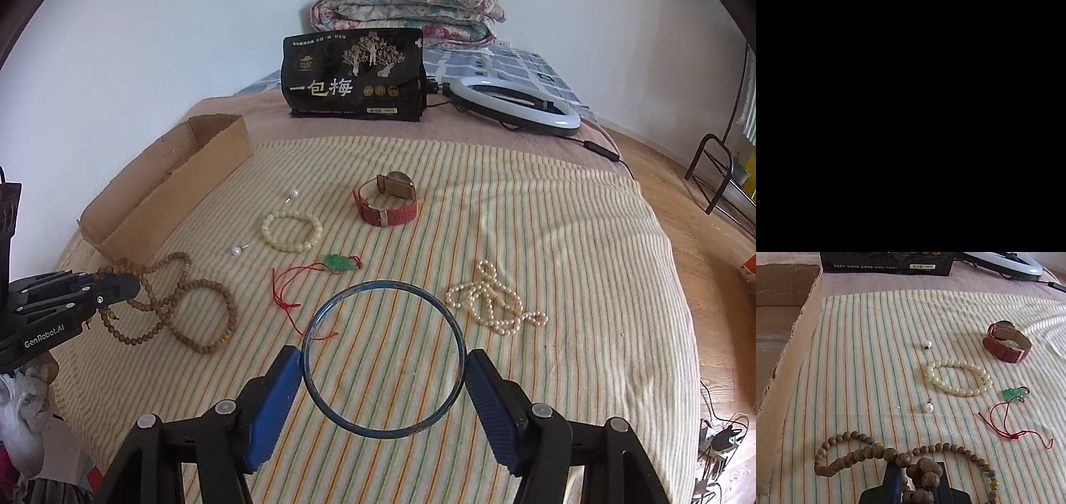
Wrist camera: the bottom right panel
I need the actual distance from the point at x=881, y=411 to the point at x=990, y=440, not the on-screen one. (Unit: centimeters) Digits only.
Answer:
9.9
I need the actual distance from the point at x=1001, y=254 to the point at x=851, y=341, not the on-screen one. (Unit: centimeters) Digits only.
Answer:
56.6
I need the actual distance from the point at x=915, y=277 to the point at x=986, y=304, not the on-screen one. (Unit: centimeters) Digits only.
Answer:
13.3
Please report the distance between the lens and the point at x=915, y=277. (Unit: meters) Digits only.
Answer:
0.424
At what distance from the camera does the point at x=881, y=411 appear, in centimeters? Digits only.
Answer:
22.0
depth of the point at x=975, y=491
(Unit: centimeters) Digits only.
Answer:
18.1
